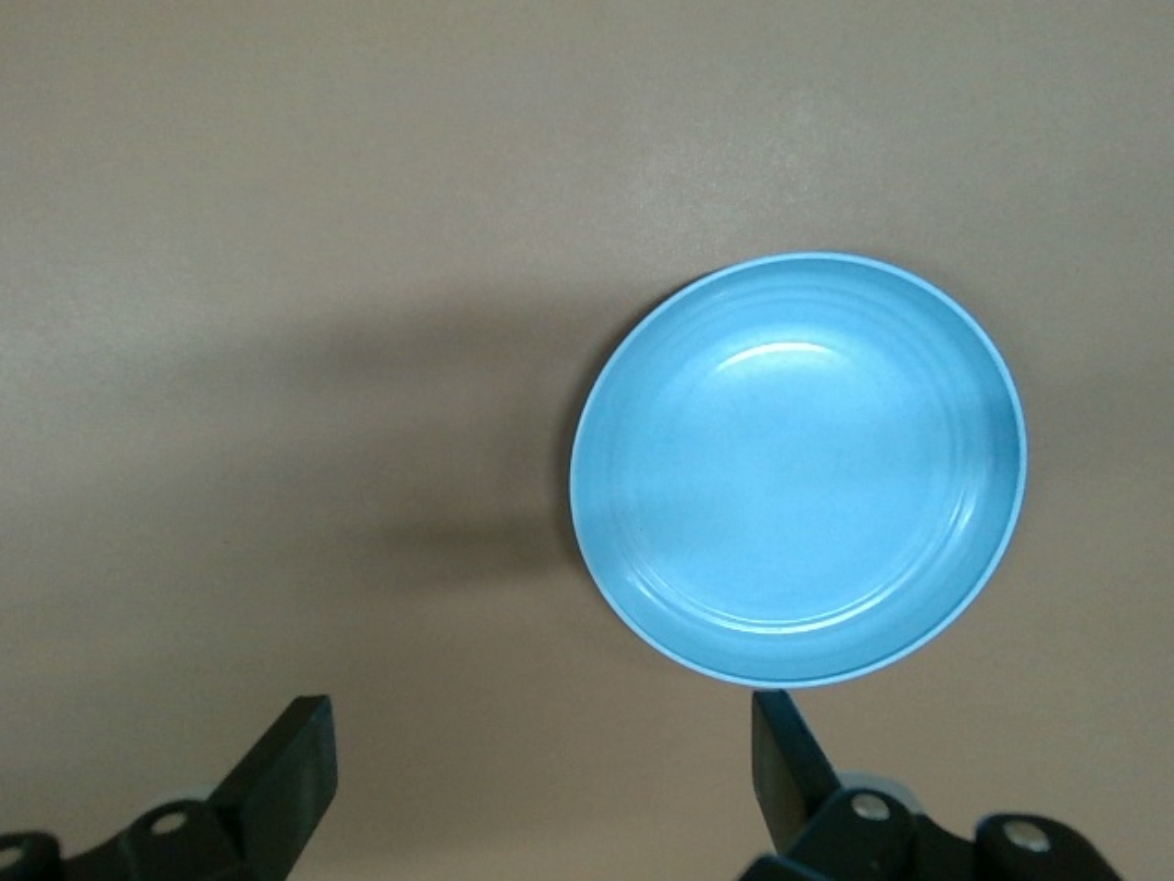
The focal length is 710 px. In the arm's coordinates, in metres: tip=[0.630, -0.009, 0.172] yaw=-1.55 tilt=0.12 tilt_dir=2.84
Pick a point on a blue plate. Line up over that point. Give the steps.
Blue plate: pixel (800, 454)
Going straight down, the gripper lands at: (575, 503)
Error right in the image ≈ 0.102 m
Error up in the image ≈ 0.017 m
Image right, in the arm's axes = (cos(yaw), sin(yaw)) = (cos(-1.55), sin(-1.55)) = (0.021, -1.000)
Image up, in the arm's axes = (-sin(yaw), cos(yaw)) = (1.000, 0.021)
Move = error right × image right + error up × image up = 0.102 × (0.021, -1.000) + 0.017 × (1.000, 0.021) = (0.019, -0.102) m
Goal = tip + move = (0.630, -0.009) + (0.019, -0.102) = (0.649, -0.111) m
Distance to move = √(0.019² + (-0.102)²) = 0.104 m
Lined up before the move (within 0.02 m)? 0.104 ≥ 0.02, so no
